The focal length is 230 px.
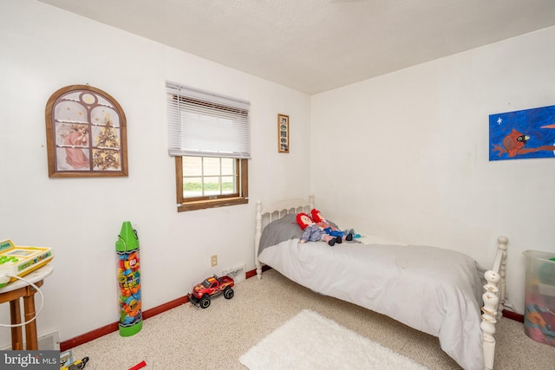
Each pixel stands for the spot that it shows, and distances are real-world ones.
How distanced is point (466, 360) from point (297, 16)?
104 inches

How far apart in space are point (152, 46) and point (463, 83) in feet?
10.2

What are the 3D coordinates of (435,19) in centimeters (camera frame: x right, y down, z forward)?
(127, -133, 186)

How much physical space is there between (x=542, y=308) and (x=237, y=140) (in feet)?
10.6

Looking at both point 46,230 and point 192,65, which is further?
point 192,65

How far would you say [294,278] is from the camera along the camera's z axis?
2494 millimetres

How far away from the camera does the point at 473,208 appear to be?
2.38 metres

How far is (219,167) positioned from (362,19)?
2045 millimetres

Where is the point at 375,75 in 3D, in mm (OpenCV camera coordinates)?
(1272, -1413, 2992)

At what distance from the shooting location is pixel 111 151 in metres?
1.98

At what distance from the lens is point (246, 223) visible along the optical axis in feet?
9.89

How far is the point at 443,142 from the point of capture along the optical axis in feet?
8.32

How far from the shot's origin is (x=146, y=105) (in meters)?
2.17

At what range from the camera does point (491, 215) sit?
2.28 m

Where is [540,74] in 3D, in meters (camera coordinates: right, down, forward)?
(2.30, -0.96, 2.02)

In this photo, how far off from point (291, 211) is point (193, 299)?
5.85 feet

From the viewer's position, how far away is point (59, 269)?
1792 mm

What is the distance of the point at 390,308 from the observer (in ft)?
5.97

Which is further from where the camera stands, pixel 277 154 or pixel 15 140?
pixel 277 154

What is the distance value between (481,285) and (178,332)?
2.70 m

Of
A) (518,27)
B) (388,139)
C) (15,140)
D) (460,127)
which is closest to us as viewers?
(15,140)

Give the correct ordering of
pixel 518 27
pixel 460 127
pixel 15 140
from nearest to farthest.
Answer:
pixel 15 140 → pixel 518 27 → pixel 460 127
